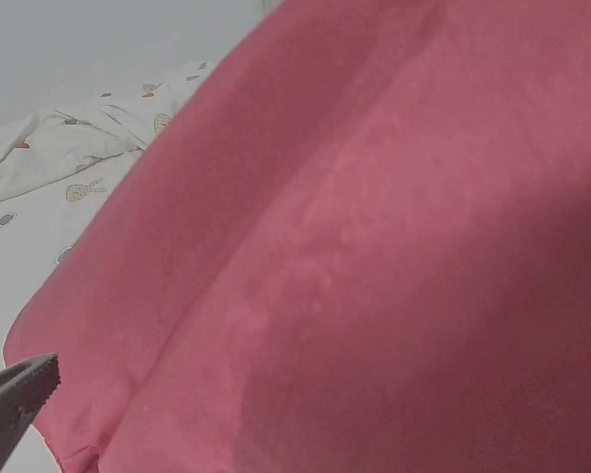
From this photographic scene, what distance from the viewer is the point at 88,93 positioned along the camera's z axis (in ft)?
2.556

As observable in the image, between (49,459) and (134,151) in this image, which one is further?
(134,151)

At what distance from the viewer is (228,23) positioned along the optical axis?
39.39 inches

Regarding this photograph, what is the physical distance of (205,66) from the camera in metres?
0.879

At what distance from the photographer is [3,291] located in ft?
0.970

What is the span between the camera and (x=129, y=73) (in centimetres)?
84.2

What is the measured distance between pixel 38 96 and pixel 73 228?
64.8 centimetres

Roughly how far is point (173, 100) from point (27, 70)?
1.789ft

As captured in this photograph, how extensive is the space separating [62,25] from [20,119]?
32.8 cm

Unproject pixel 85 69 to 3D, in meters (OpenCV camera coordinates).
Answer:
(-0.627, -0.525, 0.736)

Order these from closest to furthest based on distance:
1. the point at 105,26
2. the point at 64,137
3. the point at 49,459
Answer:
the point at 49,459 → the point at 64,137 → the point at 105,26

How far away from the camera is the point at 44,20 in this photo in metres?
0.579

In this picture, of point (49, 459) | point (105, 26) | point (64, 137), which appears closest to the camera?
point (49, 459)

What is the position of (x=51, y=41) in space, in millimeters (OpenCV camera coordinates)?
(-689, -584, 625)

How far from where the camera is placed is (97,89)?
2.597ft

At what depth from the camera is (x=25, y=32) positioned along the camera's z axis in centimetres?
55.7

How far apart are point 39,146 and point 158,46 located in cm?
58.7

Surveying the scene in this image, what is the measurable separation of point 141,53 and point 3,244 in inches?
31.35

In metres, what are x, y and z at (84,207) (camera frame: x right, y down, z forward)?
(-0.354, -0.045, 0.446)

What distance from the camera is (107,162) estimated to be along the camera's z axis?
569mm

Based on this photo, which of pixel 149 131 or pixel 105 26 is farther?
pixel 105 26

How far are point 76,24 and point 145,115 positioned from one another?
1.686 feet
